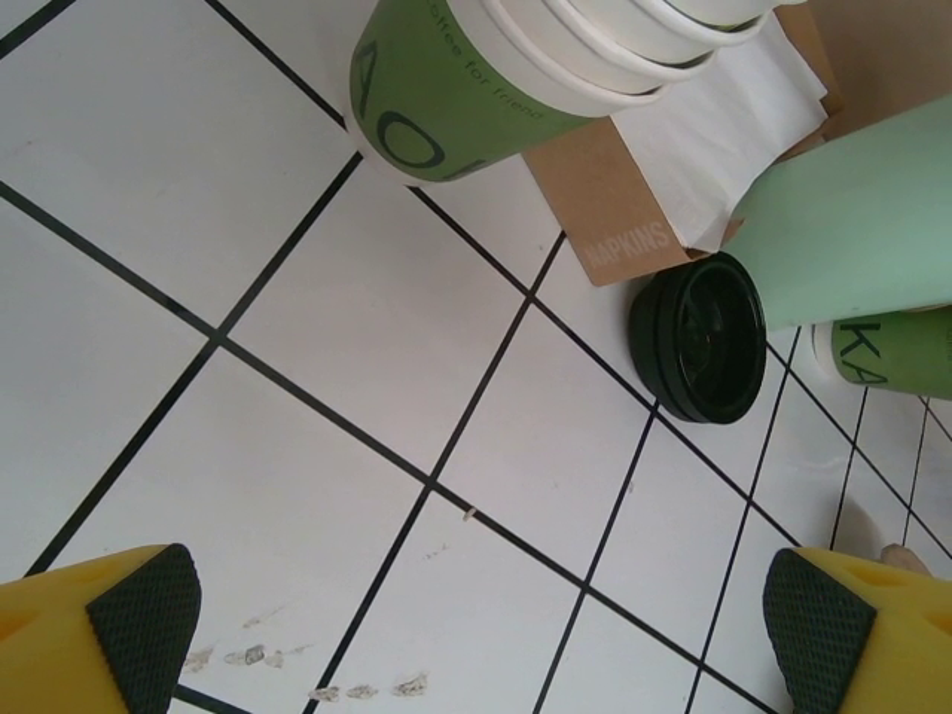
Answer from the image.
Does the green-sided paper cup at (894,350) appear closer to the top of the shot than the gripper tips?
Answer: Yes.
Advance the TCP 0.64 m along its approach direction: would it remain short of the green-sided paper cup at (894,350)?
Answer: no
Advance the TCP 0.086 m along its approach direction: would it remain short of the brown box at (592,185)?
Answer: yes
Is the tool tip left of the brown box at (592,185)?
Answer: yes
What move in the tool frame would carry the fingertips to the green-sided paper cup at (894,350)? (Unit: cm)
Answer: The gripper should go 26.3 cm to the right, 8.5 cm down and 26.5 cm forward.
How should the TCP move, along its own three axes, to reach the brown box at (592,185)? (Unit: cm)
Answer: Measured from the fingertips in the gripper's frame, the brown box at (592,185) lies 5.2 cm to the right, 2.5 cm up and 20.7 cm forward.
